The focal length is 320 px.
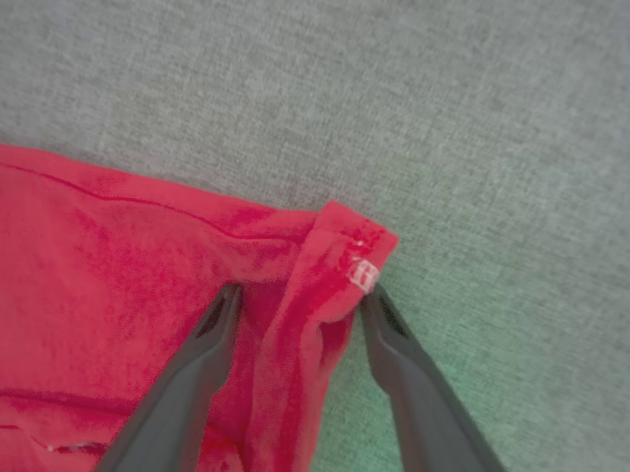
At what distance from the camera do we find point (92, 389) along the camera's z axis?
0.092m

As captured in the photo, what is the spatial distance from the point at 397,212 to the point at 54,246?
0.325 feet

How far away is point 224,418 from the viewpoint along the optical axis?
9.4 centimetres

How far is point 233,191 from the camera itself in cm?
9.0

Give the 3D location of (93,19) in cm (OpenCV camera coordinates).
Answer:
(-6.3, -6.2, 8.6)

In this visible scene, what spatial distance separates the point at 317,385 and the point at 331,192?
53mm

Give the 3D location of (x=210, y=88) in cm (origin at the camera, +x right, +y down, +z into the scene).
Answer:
(-2.9, -4.1, 8.8)

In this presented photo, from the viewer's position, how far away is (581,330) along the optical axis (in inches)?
3.81

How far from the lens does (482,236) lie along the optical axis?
0.093 m

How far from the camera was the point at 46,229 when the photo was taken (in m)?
0.088

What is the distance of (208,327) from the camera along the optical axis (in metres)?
0.082

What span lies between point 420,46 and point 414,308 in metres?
0.072

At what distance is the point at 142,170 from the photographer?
0.089 meters

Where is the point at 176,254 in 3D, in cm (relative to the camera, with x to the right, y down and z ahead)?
(-4.0, 0.5, 9.0)

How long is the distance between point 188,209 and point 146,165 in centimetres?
1.8

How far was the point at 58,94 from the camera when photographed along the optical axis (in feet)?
0.284

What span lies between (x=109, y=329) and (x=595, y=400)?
0.480 ft

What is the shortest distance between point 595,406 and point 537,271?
4.7cm
